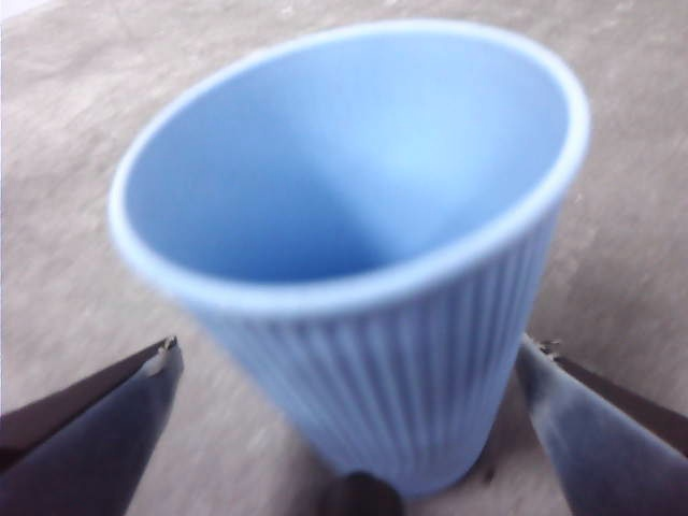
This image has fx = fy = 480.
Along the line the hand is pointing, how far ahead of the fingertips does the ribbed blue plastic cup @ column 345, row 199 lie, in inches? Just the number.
0.6
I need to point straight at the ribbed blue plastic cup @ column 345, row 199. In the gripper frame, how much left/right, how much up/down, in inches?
0.1 to the left, 1.5 up
